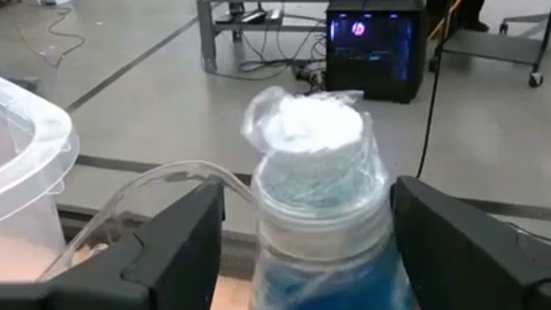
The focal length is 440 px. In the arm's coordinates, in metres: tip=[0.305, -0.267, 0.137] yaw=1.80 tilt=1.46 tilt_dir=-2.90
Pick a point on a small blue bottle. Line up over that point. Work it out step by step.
Small blue bottle: pixel (322, 227)
Spot straight below the gripper: (305, 194)
Gap right in the picture ≈ 0.003 m
Gap up in the picture ≈ -0.013 m
Picture right, in the arm's axes = (cos(yaw), sin(yaw)) = (cos(1.80), sin(1.80)) = (-0.227, 0.974)
Picture up, in the arm's axes = (-sin(yaw), cos(yaw)) = (-0.974, -0.227)
Move = gap right × picture right + gap up × picture up = 0.003 × (-0.227, 0.974) + (-0.013) × (-0.974, -0.227) = (0.012, 0.006) m
Goal = tip + move = (0.305, -0.267) + (0.012, 0.006) = (0.317, -0.261) m
Distance to move = √(0.012² + 0.006²) = 0.013 m
Lined up before the move (within 0.02 m)? 0.013 < 0.02, so yes
